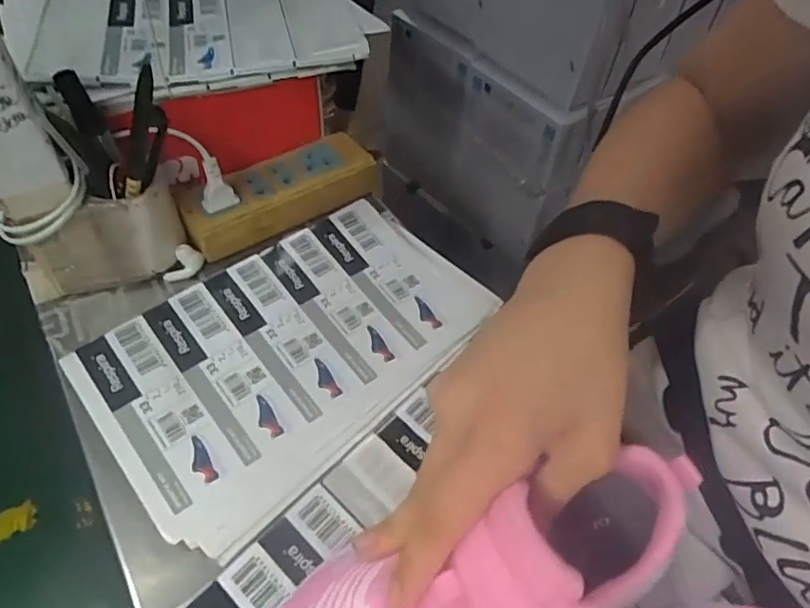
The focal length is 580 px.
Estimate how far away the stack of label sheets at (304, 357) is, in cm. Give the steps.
Opposite edges: (138, 500), (489, 290)
Physical span ≈ 26.8 cm
Apparent span = √((489 − 138)² + (500 − 290)²) = 409 px
Distance = focal length × physical span / apparent span = 580 × 26.8 / 409 = 38.0 cm
